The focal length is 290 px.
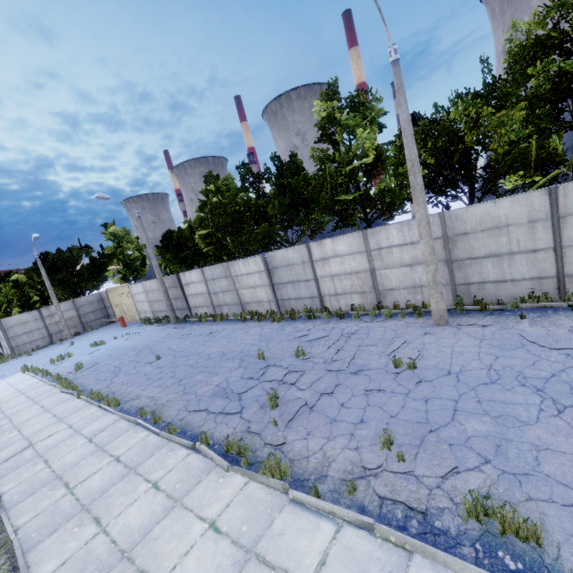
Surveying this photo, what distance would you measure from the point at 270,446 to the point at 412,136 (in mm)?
9609

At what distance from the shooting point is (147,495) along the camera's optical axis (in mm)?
5836

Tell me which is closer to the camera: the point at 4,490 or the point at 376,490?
the point at 376,490

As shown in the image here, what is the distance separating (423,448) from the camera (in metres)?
5.23

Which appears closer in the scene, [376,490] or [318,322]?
[376,490]

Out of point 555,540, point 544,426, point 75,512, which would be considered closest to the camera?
point 555,540

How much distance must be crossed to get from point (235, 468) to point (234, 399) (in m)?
2.95

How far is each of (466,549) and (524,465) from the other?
68.9 inches

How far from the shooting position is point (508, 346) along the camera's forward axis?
7719 millimetres

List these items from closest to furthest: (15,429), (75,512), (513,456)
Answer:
(513,456) < (75,512) < (15,429)

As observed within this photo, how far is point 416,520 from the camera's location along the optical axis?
13.3 feet

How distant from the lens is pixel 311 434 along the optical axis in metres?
6.34

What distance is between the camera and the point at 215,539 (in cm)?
456

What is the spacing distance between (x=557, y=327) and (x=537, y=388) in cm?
324

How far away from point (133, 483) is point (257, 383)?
158 inches

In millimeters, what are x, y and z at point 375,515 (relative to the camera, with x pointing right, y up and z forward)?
(1332, -3421, 4285)

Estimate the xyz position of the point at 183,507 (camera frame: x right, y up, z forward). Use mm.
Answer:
(-1905, -4101, 5324)

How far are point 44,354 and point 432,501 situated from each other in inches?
1208

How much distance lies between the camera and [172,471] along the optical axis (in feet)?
20.8

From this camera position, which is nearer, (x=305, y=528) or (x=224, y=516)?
(x=305, y=528)

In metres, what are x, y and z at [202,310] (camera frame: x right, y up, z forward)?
(-6.28, -1.78, 21.50)

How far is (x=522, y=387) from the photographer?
20.0ft

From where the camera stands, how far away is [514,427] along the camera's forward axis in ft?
16.9
